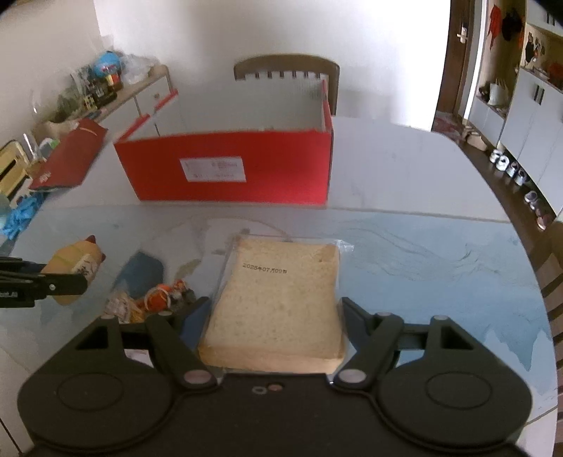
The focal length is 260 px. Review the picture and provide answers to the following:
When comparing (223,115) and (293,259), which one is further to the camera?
(223,115)

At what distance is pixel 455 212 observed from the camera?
12.15 inches

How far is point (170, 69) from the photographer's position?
0.982 meters

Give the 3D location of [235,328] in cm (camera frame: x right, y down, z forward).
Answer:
(-1.9, 4.3, 12.1)

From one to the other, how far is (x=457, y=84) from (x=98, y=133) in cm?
317.9

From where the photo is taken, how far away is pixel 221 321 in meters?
0.125

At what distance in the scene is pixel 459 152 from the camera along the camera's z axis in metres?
0.412

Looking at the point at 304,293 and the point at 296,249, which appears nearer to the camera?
the point at 304,293

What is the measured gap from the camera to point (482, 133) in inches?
73.23

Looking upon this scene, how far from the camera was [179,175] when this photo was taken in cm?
31.5

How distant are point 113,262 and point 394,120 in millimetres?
1261

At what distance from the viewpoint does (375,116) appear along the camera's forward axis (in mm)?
1079

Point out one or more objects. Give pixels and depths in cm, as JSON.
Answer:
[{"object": "bagged bread", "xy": [277, 302], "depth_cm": 13.5}]

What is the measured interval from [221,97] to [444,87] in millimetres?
2880

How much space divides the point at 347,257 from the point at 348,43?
1.028 m

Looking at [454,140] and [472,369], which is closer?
[472,369]

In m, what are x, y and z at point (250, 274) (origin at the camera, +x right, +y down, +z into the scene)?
(-0.014, 0.019, 0.150)

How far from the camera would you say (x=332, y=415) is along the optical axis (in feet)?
0.145
